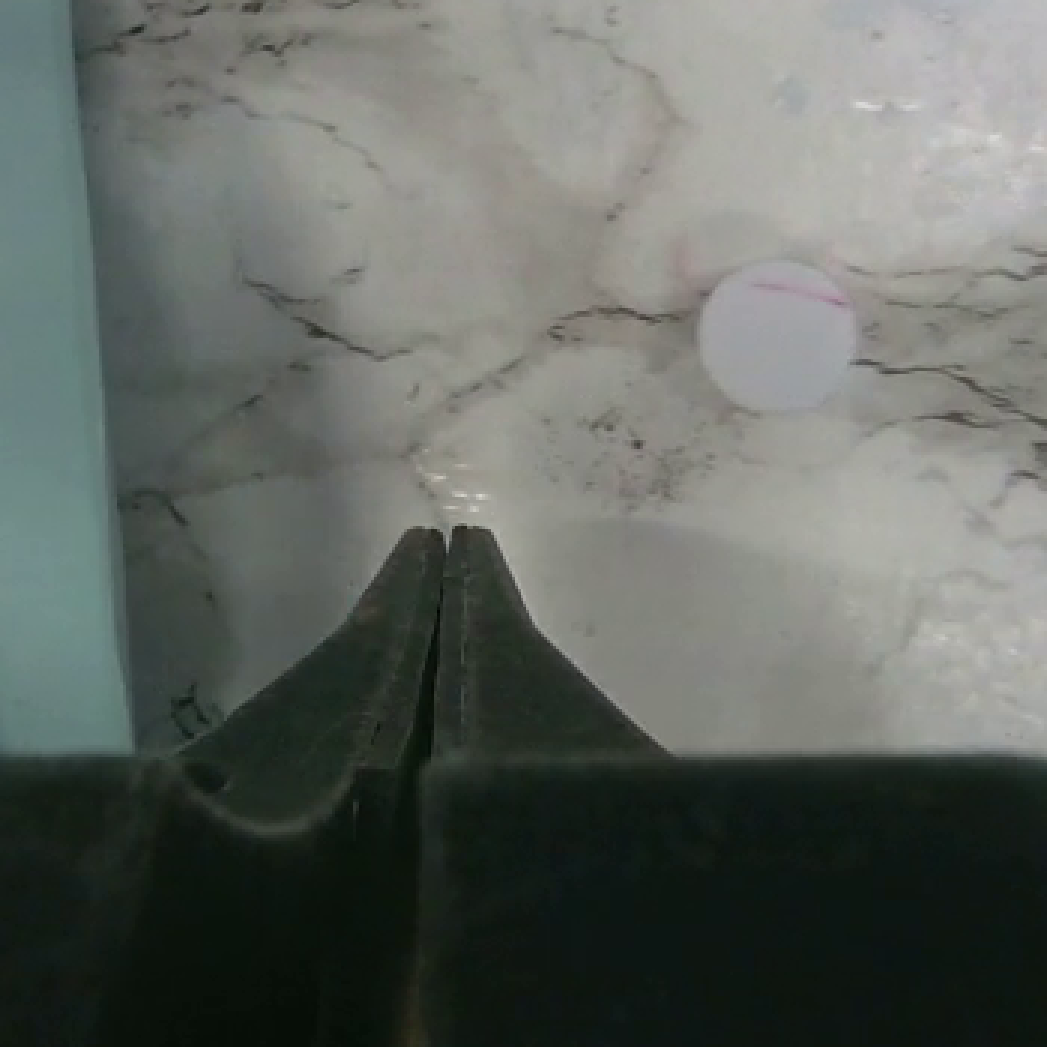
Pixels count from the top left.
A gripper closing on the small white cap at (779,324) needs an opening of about 1.9 cm.
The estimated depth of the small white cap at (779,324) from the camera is 14.6 cm.
